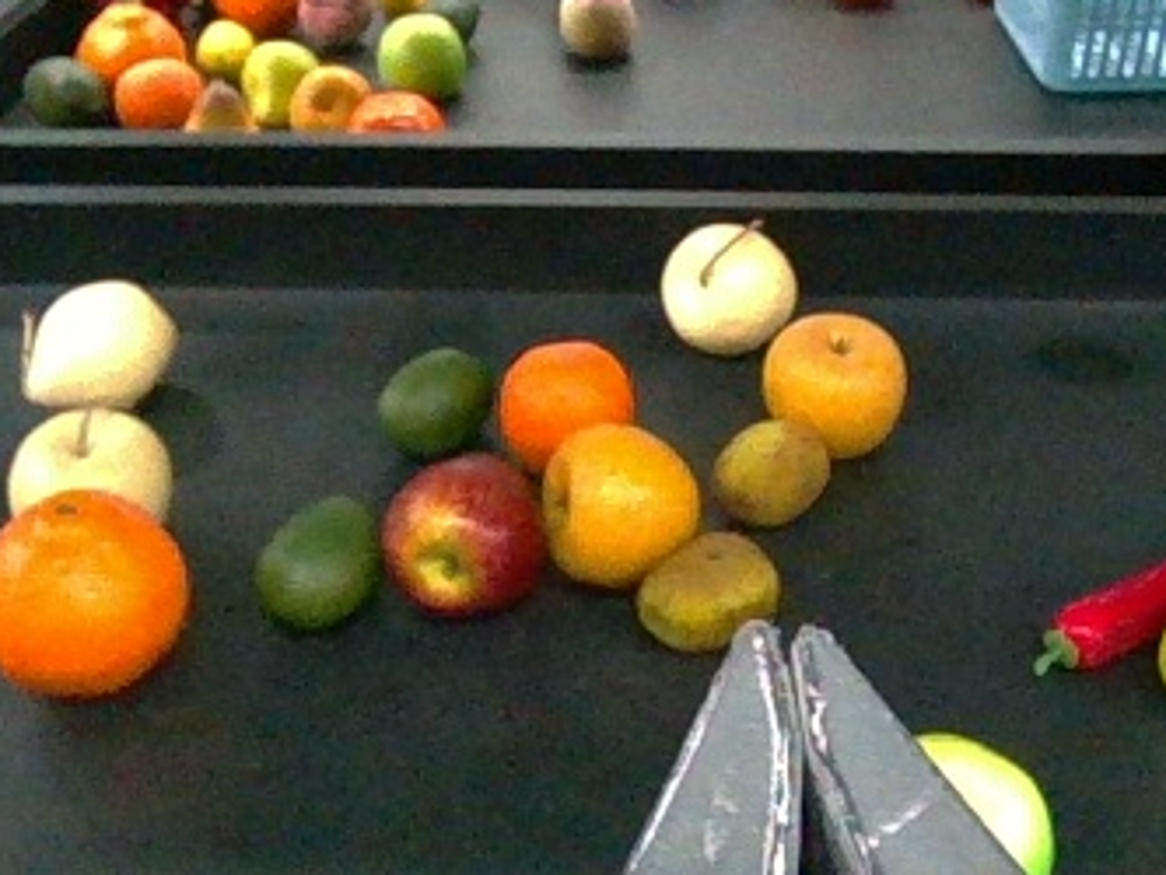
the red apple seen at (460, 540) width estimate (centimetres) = 8.0
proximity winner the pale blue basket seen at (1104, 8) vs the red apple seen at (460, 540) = red apple
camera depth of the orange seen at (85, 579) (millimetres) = 633
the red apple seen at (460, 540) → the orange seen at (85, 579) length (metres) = 0.172
